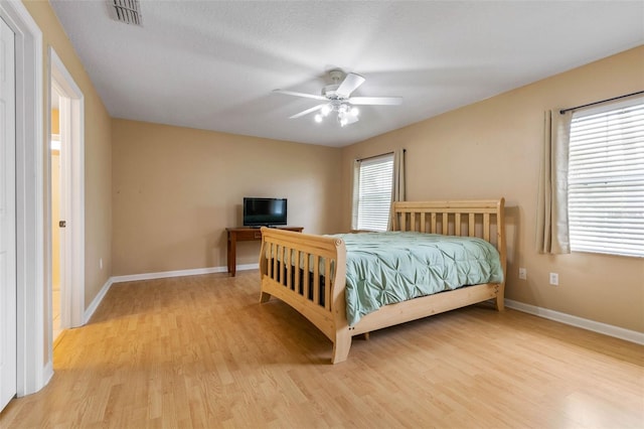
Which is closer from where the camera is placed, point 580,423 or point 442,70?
point 580,423

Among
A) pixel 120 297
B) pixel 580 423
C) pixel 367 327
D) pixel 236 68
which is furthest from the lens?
pixel 120 297

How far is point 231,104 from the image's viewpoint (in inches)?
141

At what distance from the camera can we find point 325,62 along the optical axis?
2574 millimetres

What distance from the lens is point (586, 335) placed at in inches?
98.0

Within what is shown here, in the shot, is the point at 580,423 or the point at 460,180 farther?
the point at 460,180

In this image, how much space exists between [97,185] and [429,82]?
3.83m

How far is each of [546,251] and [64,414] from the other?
3842 mm

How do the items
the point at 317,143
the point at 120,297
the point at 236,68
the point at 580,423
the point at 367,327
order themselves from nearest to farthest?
1. the point at 580,423
2. the point at 367,327
3. the point at 236,68
4. the point at 120,297
5. the point at 317,143

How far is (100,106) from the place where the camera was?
11.2 feet

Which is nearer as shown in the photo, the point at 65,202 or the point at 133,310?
the point at 65,202

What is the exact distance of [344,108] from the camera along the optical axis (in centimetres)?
298

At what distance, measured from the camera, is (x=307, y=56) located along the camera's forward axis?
97.5 inches

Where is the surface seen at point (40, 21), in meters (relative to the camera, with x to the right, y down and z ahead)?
(-1.70, -1.17, 1.73)

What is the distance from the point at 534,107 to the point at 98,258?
16.6 feet

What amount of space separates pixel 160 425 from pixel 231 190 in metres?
3.93

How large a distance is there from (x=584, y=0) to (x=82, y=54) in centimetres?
379

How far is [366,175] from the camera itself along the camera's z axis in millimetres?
5406

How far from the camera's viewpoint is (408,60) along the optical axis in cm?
255

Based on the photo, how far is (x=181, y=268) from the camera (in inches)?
181

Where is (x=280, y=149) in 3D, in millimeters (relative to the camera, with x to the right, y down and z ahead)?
(-791, -1229, 5418)

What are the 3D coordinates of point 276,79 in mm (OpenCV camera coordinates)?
(-464, -1371, 2898)

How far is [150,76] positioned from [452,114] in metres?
3.59
